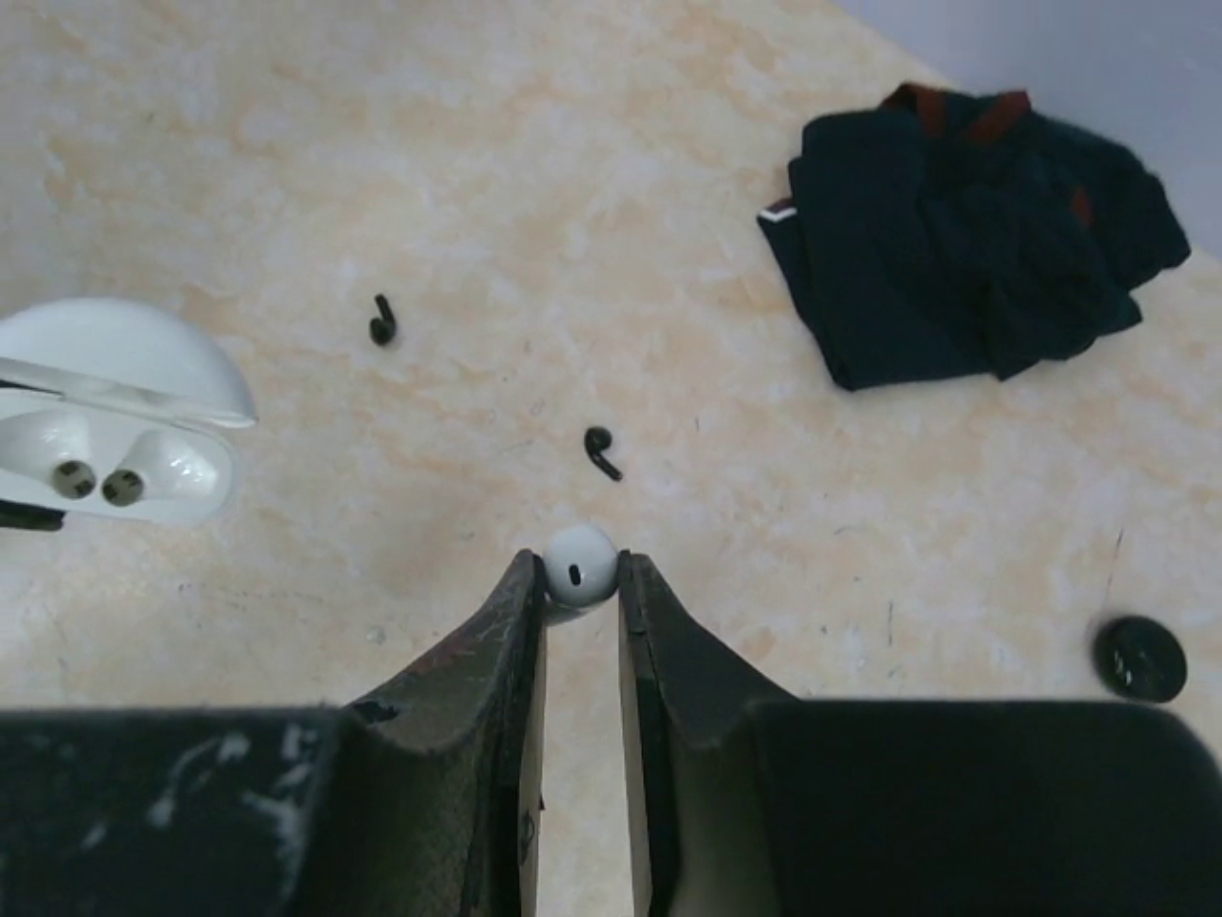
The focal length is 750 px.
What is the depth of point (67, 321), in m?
0.130
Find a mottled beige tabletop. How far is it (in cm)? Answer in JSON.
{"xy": [382, 115], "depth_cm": 46.2}
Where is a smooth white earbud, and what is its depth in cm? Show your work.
Location: (581, 562)
Edge pixels: (580, 524), (580, 608)
Size in the image = 608 - 524 = 84 px
Actual size ≈ 1.6 cm
Distance from the camera = focal length × actual size / size in the image = 750 × 1.6 / 84 = 14.3 cm
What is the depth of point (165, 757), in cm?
3.2
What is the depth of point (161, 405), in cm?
14.0
